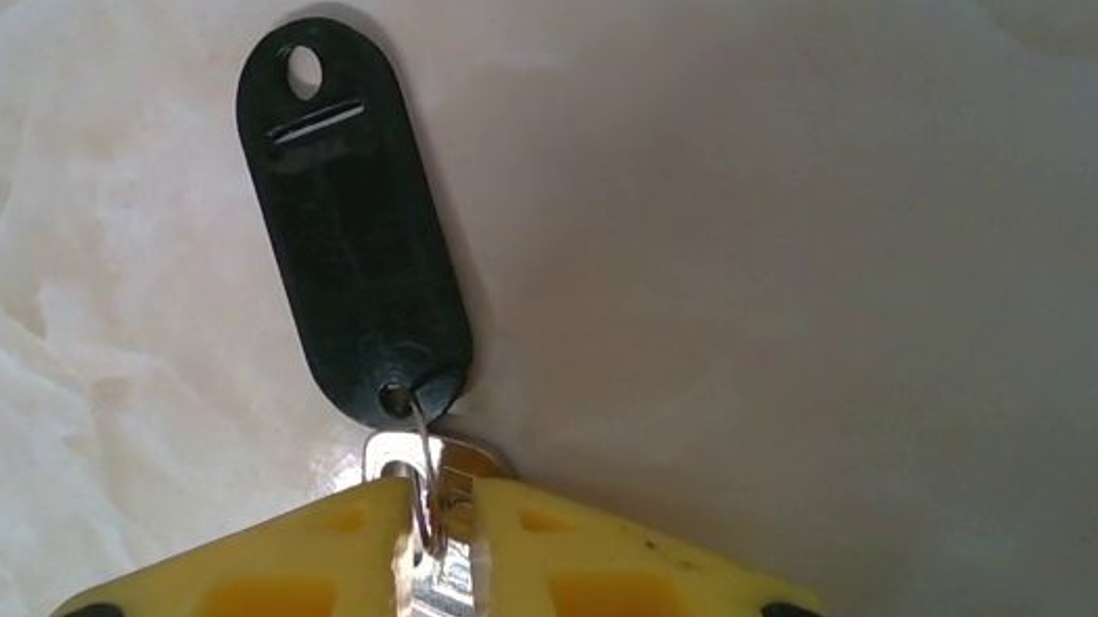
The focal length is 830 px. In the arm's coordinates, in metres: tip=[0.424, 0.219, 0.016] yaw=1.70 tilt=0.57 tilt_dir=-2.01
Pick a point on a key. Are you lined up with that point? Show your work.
Key: at (444, 565)
Spot straight below the gripper: (454, 508)
Error right in the image ≈ -0.002 m
Error up in the image ≈ -0.008 m
Image right, in the arm's axes = (cos(yaw), sin(yaw)) = (cos(1.70), sin(1.70)) = (-0.129, 0.992)
Image up, in the arm's axes = (-sin(yaw), cos(yaw)) = (-0.992, -0.129)
Move = error right · image right + error up · image up = -0.002 · (-0.129, 0.992) + (-0.008) · (-0.992, -0.129) = (0.008, -0.001) m
Target = tip + move = (0.424, 0.219) + (0.008, -0.001) = (0.432, 0.218) m
Distance to move = √(0.008² + (-0.001)²) = 0.008 m
Lined up (within 0.02 m)? 0.008 < 0.02, so yes
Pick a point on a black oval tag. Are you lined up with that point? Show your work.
Black oval tag: at (354, 231)
Spot straight below the gripper: (454, 508)
Error right in the image ≈ -0.012 m
Error up in the image ≈ 0.032 m
Image right, in the arm's axes = (cos(yaw), sin(yaw)) = (cos(1.70), sin(1.70)) = (-0.129, 0.992)
Image up, in the arm's axes = (-sin(yaw), cos(yaw)) = (-0.992, -0.129)
Move = error right · image right + error up · image up = -0.012 · (-0.129, 0.992) + 0.032 · (-0.992, -0.129) = (-0.030, -0.016) m
Target = tip + move = (0.424, 0.219) + (-0.030, -0.016) = (0.394, 0.203) m
Distance to move = √((-0.030)² + (-0.016)²) = 0.034 m
Lined up (within 0.02 m)? 0.034 ≥ 0.02, so no
